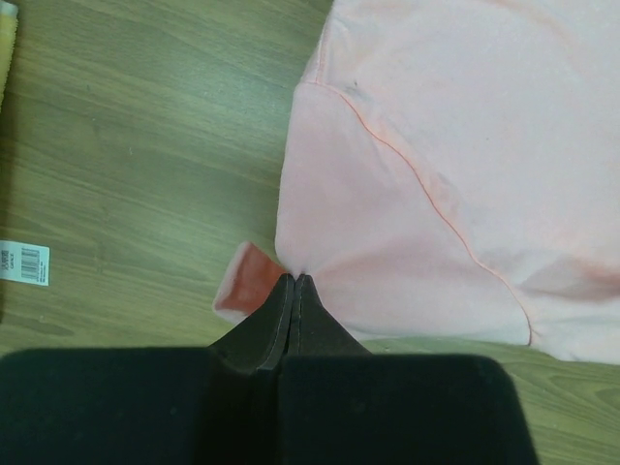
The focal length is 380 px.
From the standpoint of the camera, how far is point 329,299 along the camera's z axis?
0.23 m

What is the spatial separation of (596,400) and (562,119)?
242 millimetres

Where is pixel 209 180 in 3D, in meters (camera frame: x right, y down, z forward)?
(-0.073, -0.040, 0.268)

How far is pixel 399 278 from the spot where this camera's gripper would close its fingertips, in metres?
0.12

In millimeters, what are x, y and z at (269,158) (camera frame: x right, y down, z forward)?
(-30, -55, 267)

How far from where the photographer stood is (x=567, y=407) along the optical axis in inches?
12.66

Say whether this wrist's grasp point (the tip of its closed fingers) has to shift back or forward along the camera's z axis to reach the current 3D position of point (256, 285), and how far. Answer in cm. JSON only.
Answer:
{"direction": "forward", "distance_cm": 9.6}

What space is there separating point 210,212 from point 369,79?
141 mm

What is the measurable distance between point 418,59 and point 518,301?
0.17m

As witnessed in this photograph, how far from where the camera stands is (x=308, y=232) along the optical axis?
23.6 cm

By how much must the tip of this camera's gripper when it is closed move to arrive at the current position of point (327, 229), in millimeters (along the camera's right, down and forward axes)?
(16, -24, 90)

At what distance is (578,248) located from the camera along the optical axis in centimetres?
26.8

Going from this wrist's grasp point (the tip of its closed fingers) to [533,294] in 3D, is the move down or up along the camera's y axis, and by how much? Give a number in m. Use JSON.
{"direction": "down", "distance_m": 0.021}

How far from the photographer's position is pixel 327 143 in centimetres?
24.0

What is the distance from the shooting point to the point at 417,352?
302mm

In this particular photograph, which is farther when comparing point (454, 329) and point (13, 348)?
point (13, 348)

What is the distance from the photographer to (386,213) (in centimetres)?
24.7

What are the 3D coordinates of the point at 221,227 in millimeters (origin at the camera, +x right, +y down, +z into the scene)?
(-66, -7, 276)

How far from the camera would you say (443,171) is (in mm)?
255

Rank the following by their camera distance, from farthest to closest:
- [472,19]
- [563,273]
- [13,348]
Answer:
[13,348], [563,273], [472,19]

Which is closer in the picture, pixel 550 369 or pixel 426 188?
pixel 426 188

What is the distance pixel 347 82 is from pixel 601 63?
6.42 inches

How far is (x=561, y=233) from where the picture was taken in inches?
10.49

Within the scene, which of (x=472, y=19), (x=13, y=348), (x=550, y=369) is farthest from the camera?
(x=550, y=369)

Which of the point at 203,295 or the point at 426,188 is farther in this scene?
the point at 203,295

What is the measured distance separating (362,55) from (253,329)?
0.669 feet
